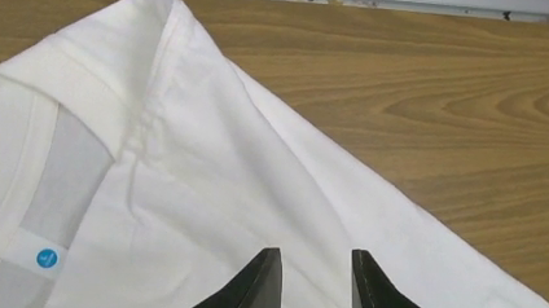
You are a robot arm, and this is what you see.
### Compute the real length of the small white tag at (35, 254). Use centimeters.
2.4 cm

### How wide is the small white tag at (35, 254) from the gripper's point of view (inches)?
0.6 in

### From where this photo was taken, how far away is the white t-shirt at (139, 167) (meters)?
0.252 m

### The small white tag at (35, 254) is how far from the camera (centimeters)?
23.1 cm

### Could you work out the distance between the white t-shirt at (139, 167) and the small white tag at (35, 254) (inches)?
2.4 in

